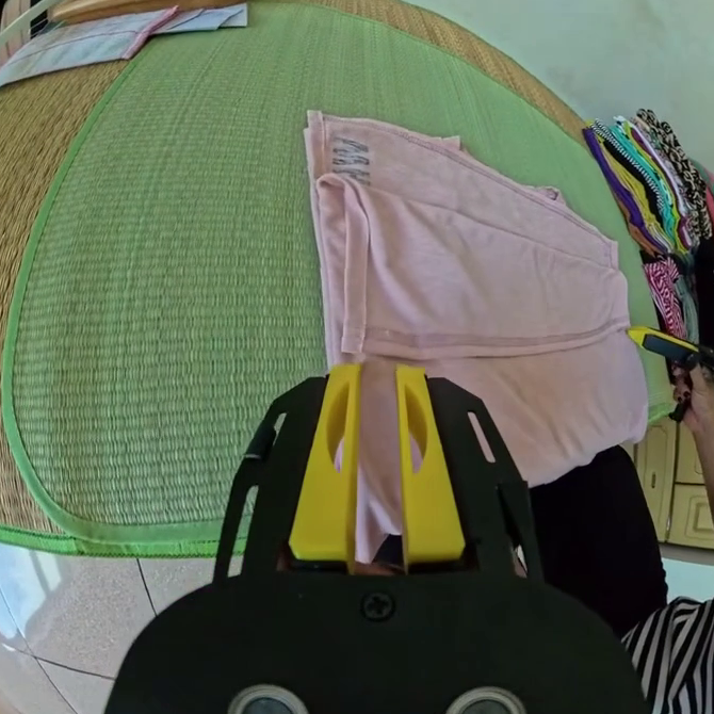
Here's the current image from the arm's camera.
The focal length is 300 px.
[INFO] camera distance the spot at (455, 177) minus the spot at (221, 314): 17 cm
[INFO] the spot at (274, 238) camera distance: 33 cm
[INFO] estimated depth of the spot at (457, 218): 42 cm
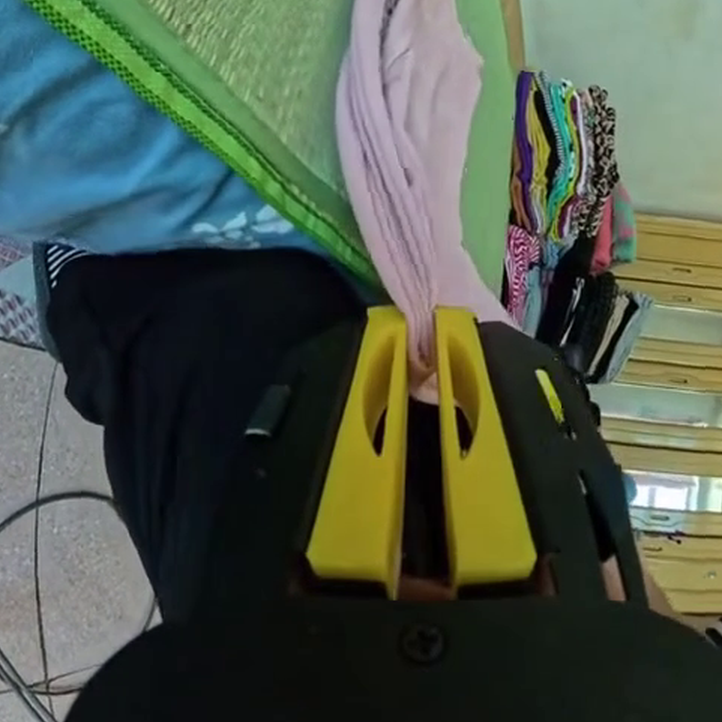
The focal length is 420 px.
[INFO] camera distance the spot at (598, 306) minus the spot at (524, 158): 67 cm
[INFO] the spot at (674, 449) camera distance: 227 cm
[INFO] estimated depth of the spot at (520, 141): 143 cm
